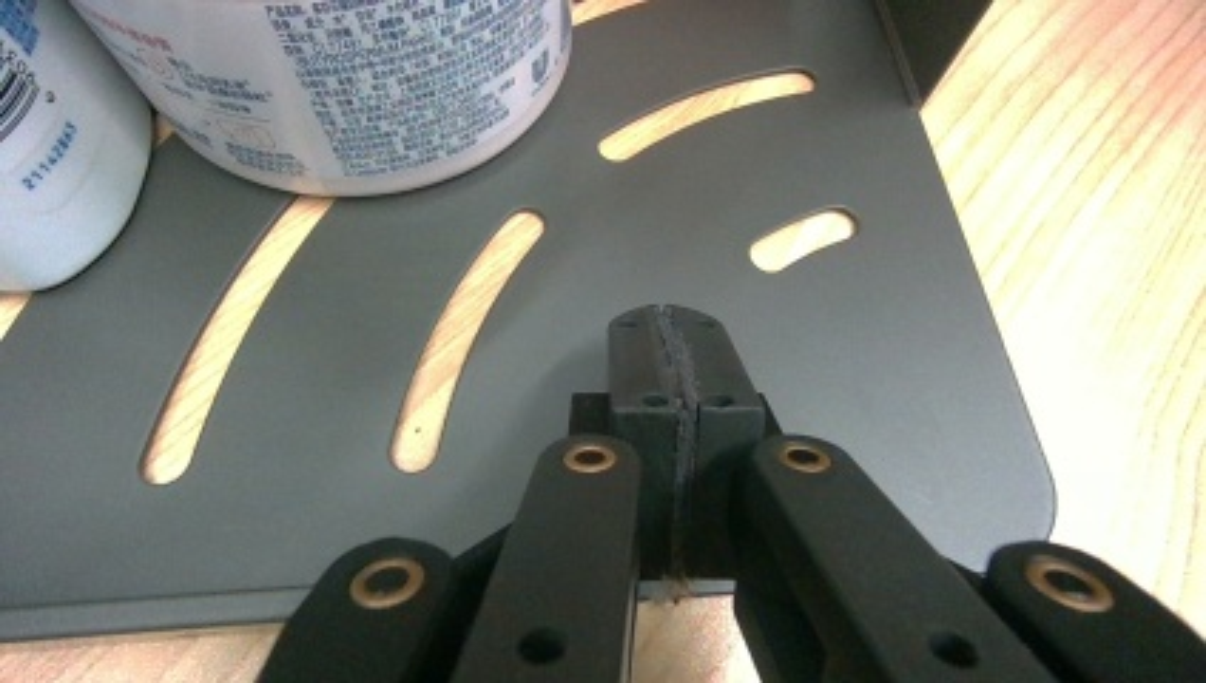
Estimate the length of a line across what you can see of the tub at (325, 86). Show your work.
Physical span ≈ 7.2 cm
Edges: (149, 98), (550, 98)
Span in the image = 550 - 149 = 401 px
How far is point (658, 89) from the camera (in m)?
0.142
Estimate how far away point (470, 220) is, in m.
0.124
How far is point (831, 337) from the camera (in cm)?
11.7
